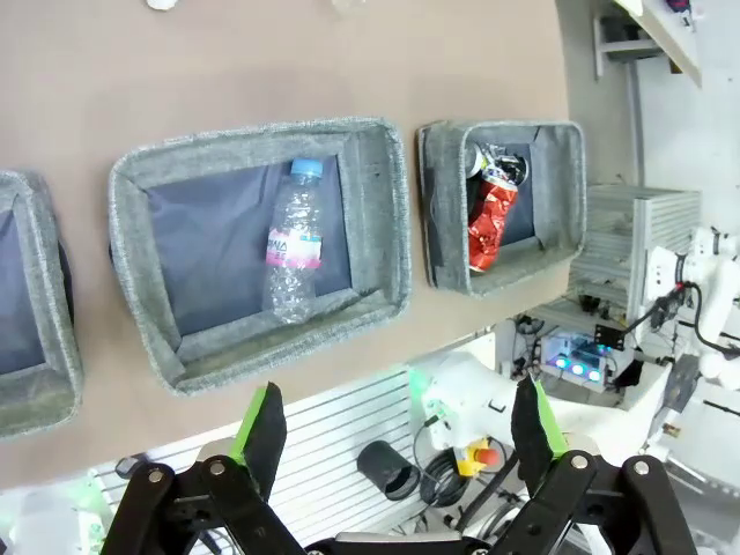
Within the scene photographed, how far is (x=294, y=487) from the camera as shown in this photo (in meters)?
0.610

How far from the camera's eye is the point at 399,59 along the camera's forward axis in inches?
14.50

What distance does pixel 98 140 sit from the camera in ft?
0.987

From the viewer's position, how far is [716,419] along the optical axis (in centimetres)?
165.2

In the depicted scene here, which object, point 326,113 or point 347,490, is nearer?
point 326,113

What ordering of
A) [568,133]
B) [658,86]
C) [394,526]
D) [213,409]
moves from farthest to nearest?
[658,86] > [394,526] > [568,133] > [213,409]

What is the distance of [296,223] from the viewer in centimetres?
37.0

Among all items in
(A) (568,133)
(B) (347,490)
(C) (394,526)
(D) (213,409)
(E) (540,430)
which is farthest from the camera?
(C) (394,526)

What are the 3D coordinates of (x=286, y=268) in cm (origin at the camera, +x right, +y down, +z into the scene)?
(-8.0, -1.4, 37.6)

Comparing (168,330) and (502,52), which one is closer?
(168,330)

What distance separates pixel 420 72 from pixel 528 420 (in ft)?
1.182

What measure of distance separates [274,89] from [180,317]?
0.220 metres

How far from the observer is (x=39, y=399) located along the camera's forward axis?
12.29 inches

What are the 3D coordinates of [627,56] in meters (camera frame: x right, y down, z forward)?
(1.187, -1.072, 1.515)

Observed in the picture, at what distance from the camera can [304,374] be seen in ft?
1.399

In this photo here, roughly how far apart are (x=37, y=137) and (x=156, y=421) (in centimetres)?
30.5

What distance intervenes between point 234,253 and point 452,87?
26.9 cm

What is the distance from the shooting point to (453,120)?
1.312 ft

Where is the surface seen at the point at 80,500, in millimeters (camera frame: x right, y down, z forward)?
(-437, 320, 454)

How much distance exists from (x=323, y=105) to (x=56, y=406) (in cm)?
38.2

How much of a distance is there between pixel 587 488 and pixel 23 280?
44.0 cm

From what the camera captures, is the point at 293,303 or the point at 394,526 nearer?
the point at 293,303

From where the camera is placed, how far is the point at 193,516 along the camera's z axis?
9.0 centimetres
